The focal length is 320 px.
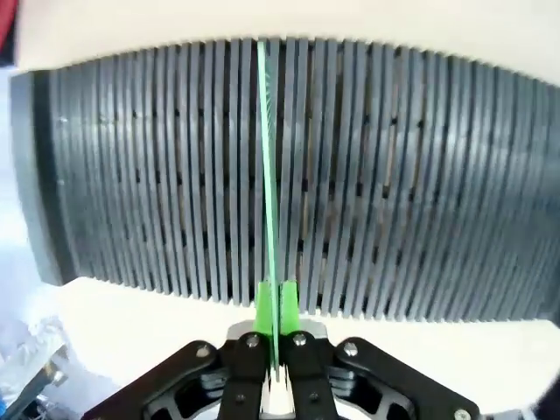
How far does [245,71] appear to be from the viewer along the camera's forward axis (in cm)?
16.9

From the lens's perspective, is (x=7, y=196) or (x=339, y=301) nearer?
(x=339, y=301)

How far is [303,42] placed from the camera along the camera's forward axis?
0.523ft

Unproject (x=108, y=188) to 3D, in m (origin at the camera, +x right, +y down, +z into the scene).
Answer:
(-0.124, -0.019, 0.208)

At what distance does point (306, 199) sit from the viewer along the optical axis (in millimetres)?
190

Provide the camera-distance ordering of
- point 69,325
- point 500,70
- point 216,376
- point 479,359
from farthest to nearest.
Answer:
point 69,325 → point 479,359 → point 500,70 → point 216,376

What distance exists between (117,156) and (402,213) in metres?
0.19

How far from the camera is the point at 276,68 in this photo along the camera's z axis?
0.17m

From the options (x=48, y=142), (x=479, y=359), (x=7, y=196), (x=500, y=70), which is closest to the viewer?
(x=500, y=70)

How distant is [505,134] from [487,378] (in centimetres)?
23.6

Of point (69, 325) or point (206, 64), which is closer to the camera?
point (206, 64)

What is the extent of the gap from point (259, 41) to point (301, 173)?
0.08 metres

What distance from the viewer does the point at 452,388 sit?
9.51 inches

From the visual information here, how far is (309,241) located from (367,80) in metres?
0.10

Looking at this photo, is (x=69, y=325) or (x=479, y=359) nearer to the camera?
(x=479, y=359)

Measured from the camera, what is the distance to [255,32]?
17.9 cm

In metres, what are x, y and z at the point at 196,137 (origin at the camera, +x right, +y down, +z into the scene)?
(-0.051, -0.047, 0.187)

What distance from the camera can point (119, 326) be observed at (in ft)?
0.91

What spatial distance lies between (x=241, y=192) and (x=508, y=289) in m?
0.21

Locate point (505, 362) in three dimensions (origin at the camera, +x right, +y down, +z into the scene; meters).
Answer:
(0.219, 0.143, 0.227)

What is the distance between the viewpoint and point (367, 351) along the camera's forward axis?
0.318 ft

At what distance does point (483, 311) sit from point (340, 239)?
13.0cm

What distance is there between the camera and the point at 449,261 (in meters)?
0.19
